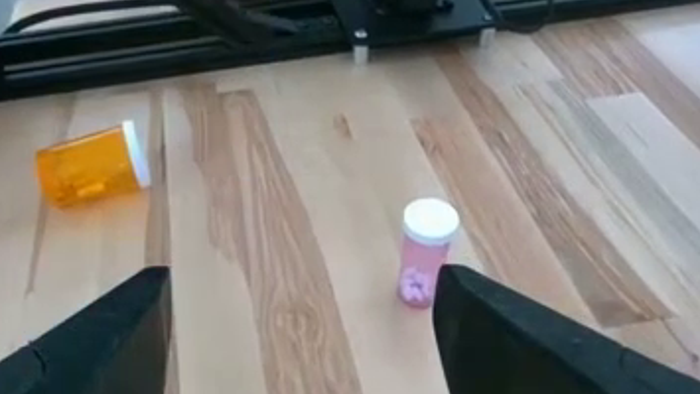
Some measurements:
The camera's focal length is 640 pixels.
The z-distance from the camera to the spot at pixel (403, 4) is 529 millimeters.
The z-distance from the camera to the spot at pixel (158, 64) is 499 millimeters.
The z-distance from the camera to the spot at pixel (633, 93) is 505 millimeters.
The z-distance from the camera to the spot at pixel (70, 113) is 472 millimeters.
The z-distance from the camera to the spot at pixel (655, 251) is 397 millimeters.
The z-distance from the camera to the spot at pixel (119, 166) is 394 millimeters.
